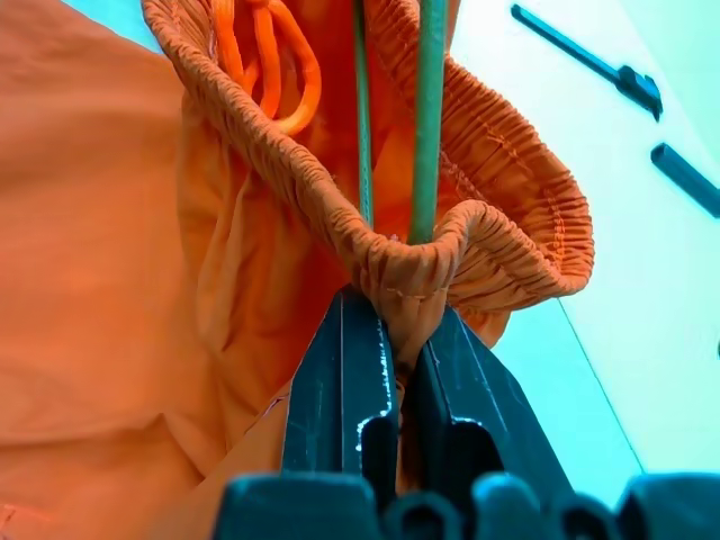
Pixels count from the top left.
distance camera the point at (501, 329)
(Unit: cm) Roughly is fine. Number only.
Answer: 12
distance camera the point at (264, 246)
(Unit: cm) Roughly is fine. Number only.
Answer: 13
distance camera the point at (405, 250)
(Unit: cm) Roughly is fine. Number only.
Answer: 7
